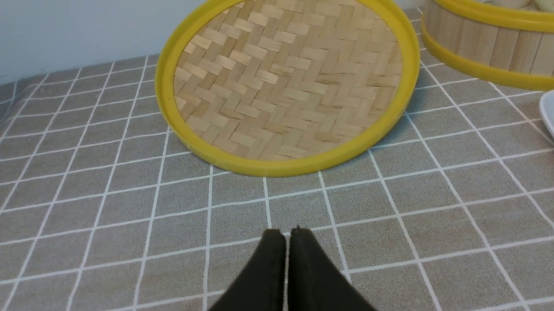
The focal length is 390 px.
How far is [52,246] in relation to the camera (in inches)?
12.19

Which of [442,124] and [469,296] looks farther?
[442,124]

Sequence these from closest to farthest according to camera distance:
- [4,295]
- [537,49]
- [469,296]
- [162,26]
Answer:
[469,296], [4,295], [537,49], [162,26]

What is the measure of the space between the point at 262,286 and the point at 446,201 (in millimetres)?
248

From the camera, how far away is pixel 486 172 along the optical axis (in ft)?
1.017

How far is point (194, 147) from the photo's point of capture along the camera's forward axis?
354 millimetres

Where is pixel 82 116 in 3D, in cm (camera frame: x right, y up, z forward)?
(-22.5, 5.1, 45.1)

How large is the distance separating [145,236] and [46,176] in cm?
14.5

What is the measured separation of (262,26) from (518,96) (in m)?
0.271

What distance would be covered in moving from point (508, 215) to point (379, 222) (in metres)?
0.089

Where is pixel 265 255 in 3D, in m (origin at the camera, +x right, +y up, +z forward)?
(-0.003, -0.023, 0.096)

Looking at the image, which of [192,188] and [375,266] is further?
[192,188]

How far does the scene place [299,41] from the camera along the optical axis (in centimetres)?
42.9

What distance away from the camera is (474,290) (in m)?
0.241

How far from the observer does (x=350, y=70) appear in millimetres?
391

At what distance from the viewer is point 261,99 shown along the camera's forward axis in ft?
1.303

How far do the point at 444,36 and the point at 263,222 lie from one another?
28.9 cm

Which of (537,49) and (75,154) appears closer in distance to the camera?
(537,49)

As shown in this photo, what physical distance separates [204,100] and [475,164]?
0.829 feet

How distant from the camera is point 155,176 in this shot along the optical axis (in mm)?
357

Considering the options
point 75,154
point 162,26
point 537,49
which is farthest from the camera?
point 162,26

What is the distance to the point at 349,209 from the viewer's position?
30.0 cm

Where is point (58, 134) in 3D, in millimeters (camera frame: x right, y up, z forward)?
(-240, 29, 429)
